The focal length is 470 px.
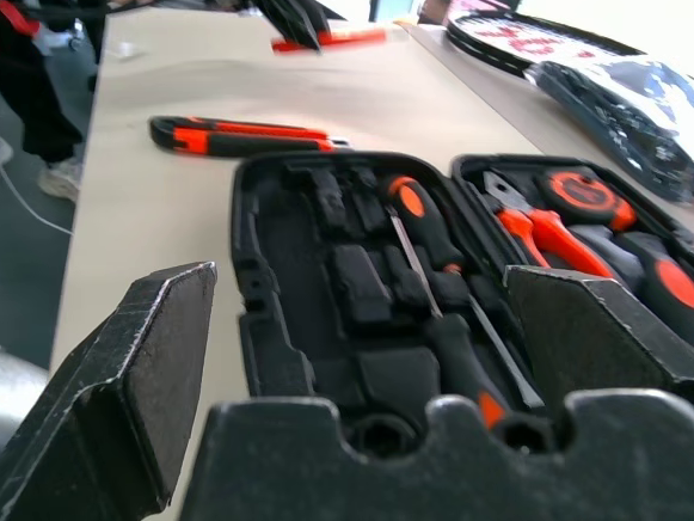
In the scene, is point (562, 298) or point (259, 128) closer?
point (562, 298)

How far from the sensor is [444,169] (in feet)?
1.298

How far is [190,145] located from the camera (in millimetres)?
337

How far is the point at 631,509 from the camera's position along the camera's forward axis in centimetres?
4.0

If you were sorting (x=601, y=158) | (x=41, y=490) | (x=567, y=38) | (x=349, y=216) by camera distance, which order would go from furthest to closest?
(x=567, y=38)
(x=601, y=158)
(x=349, y=216)
(x=41, y=490)

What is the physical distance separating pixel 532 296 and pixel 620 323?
24mm

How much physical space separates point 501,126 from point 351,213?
26.9cm

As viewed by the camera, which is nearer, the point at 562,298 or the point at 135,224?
the point at 562,298

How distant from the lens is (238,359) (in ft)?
0.714

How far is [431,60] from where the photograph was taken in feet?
2.114

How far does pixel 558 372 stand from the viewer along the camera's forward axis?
8.3cm

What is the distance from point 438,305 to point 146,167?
22.8 centimetres

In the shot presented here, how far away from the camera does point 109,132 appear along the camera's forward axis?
0.360m

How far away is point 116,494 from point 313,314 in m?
0.176

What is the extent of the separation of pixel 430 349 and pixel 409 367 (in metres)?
0.018

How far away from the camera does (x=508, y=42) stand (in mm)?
604

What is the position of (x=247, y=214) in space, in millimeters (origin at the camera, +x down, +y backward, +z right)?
(-26, -263, -56)

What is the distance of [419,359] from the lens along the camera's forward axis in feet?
0.689

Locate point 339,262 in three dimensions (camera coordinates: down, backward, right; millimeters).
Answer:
(1, -253, -4)

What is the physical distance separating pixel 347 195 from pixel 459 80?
36.5 centimetres

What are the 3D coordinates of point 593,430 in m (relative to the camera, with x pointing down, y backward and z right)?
(0.017, -0.047, 0.025)

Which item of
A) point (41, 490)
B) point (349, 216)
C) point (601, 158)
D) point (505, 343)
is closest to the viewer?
point (41, 490)

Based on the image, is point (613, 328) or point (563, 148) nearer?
point (613, 328)
